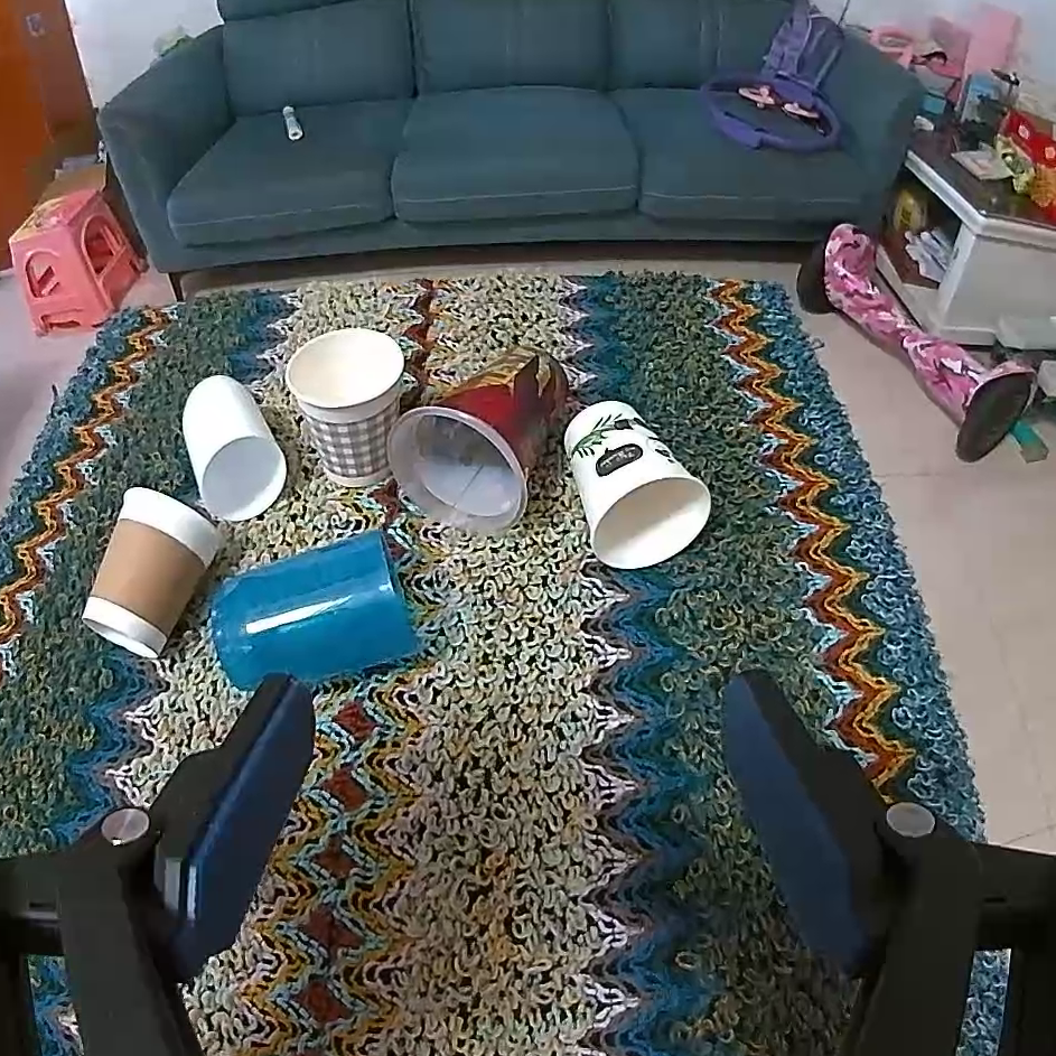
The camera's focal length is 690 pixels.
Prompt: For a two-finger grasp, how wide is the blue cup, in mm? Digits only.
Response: 64

